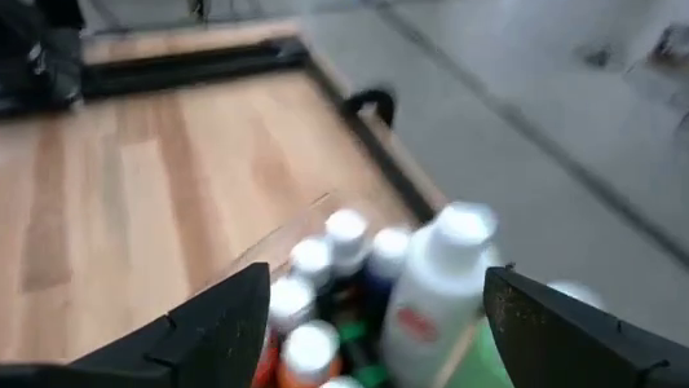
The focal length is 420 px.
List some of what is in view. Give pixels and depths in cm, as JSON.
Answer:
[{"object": "tall white bottle", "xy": [444, 292], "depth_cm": 21.8}]

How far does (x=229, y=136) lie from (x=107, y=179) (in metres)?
0.146

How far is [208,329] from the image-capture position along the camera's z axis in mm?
70

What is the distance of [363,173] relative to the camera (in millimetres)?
499

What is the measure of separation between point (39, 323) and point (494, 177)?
68.01 inches

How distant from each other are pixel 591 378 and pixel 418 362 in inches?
8.71

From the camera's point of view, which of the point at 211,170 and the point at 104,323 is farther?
the point at 211,170

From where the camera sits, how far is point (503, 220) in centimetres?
161.4

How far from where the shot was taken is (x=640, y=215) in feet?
5.573

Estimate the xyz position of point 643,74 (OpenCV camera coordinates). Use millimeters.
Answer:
(1862, -744, 2657)

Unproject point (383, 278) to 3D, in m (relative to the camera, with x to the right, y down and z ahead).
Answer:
(0.027, 0.059, 0.293)

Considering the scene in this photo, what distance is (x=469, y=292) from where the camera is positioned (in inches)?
8.57

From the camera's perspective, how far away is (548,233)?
1585 mm

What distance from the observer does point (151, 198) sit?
0.444 m

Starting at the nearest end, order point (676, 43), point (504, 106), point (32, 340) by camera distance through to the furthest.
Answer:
point (32, 340)
point (504, 106)
point (676, 43)

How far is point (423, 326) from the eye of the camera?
24.1cm

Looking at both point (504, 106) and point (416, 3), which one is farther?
point (416, 3)

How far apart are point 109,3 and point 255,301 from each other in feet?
11.710
